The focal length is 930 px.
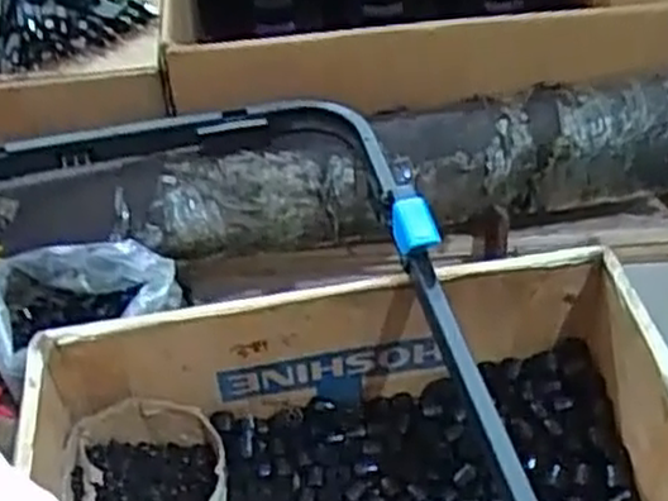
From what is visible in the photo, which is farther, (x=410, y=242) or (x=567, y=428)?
(x=567, y=428)

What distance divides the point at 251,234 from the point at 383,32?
0.24m

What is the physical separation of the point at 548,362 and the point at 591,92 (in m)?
0.29

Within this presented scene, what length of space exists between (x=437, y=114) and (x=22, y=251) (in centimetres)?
43.6

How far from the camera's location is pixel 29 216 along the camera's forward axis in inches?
37.28

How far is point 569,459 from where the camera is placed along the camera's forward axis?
2.707 ft

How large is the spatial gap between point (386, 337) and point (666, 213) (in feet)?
1.47

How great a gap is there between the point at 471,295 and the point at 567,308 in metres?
0.09

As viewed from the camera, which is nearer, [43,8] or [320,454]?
[320,454]

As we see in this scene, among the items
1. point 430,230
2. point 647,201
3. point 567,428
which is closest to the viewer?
point 430,230

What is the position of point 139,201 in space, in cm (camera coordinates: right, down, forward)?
(-19.1, -4.8, 92.6)

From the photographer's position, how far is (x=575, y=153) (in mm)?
938

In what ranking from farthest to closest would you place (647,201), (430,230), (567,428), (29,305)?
(647,201)
(29,305)
(567,428)
(430,230)

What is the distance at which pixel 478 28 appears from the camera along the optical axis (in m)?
0.95

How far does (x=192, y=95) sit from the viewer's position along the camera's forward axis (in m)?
1.01

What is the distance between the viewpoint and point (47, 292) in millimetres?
937

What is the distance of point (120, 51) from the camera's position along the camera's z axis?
40.42 inches

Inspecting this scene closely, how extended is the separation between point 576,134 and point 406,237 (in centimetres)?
28.1

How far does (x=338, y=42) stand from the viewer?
95.3 cm

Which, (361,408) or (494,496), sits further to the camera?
(361,408)

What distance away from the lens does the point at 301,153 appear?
3.026 ft

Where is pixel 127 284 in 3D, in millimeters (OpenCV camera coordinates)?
(-199, 33, 901)

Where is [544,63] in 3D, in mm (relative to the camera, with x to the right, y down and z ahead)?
(220, -194, 981)
